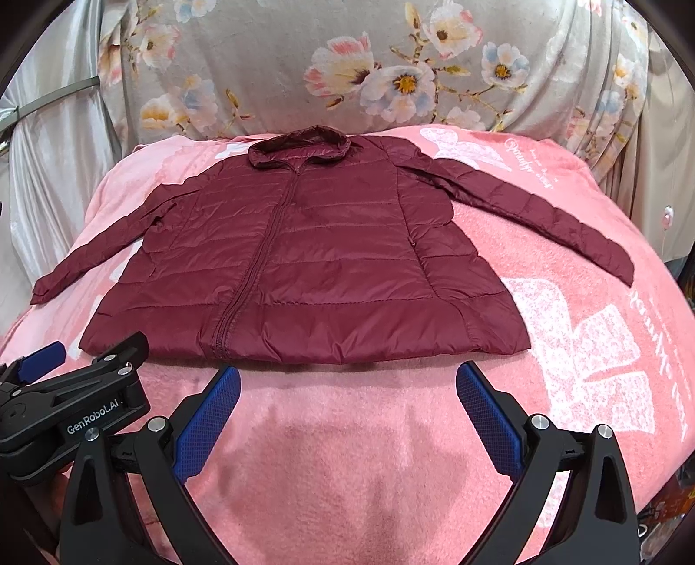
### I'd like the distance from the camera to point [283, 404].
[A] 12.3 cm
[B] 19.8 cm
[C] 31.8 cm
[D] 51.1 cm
B

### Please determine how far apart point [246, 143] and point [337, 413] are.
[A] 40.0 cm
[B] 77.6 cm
B

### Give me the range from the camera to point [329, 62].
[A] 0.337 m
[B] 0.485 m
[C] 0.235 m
B

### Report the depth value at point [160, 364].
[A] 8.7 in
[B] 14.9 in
A

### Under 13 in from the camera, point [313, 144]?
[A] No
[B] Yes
A

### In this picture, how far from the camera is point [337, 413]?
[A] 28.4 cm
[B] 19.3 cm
B

